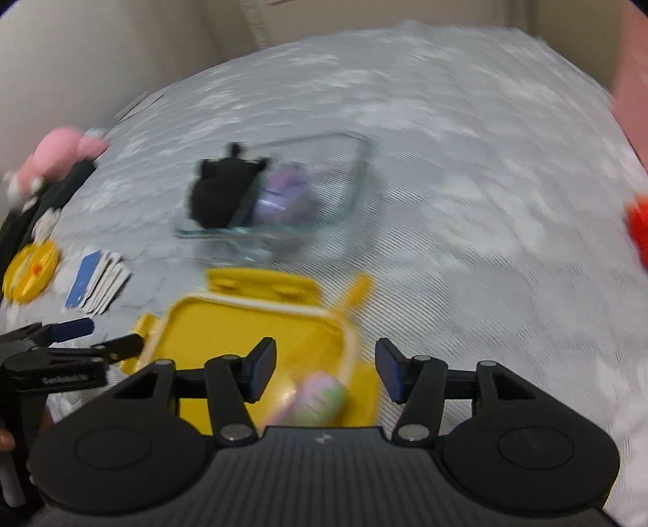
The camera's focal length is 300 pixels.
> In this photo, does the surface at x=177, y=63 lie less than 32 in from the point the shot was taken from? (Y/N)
N.
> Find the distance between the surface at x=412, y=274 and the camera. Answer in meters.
0.228 m.
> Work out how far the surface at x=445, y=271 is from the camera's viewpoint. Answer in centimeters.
22.2 cm.
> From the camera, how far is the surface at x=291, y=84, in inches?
23.3 in.
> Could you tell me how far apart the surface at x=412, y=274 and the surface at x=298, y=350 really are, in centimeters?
10.4 cm.
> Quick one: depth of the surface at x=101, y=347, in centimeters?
16.4 cm.
